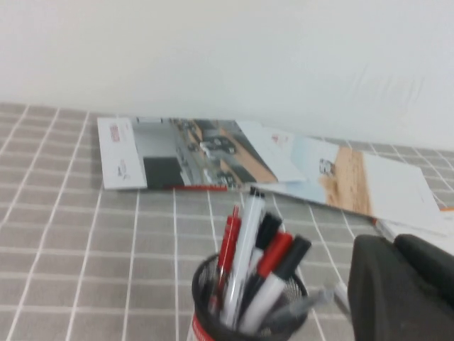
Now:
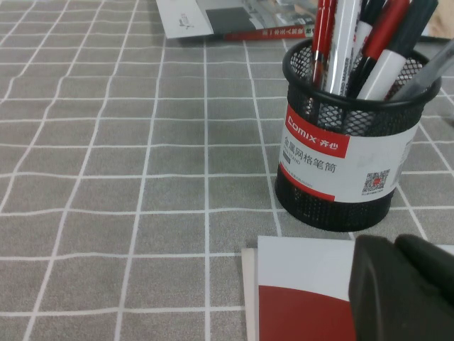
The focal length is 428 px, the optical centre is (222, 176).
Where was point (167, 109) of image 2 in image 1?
[95, 267]
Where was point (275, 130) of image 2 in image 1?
[189, 296]
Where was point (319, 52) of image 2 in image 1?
[224, 268]
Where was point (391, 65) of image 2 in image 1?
[275, 289]
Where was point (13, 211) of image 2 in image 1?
out of view
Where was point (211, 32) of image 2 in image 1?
[145, 185]
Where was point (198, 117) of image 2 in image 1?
[123, 277]
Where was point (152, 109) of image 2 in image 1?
[81, 266]
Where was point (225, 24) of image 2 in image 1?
[158, 178]
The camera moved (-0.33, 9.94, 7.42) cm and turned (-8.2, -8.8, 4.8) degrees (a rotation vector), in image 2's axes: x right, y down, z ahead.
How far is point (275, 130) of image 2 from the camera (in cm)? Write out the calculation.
In image 1: (189, 296)
Lens distortion: small
Without the rotation = (189, 296) rotated by (8.2, 8.8, -4.8) degrees = (262, 232)
Disparity in y = 232 − 130 = 102 px
Pixels from centre = 232 − 176 = 56 px
Depth = (focal length × move down − pixels from centre × move ahead) ÷ disparity = (428 × 9.94 − 56 × 7.42) ÷ 102 = (4254.32 − 415.52) ÷ 102 = 3838.8 ÷ 102 = 37.6 cm
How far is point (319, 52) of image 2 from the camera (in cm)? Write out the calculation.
In image 1: (224, 268)
Lens distortion: small
Without the rotation = (224, 268) rotated by (8.2, 8.8, -4.8) degrees = (295, 203)
Disparity in y = 203 − 52 = 151 px
Pixels from centre = 203 − 176 = 27 px
Depth = (focal length × move down − pixels from centre × move ahead) ÷ disparity = (428 × 9.94 − 27 × 7.42) ÷ 151 = (4254.32 − 200.34) ÷ 151 = 4053.98 ÷ 151 = 26.8 cm
